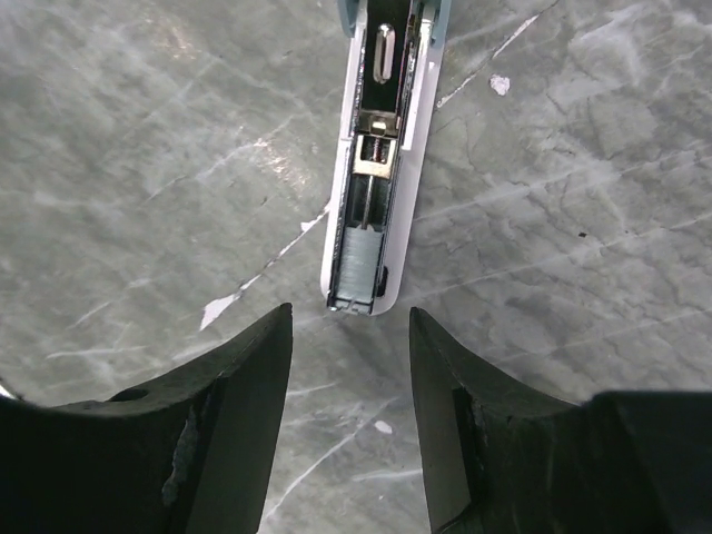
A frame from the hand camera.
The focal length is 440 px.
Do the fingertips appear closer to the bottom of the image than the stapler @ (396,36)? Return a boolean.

true

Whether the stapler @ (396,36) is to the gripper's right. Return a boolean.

true

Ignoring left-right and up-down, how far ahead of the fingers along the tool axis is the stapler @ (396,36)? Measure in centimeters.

3.3

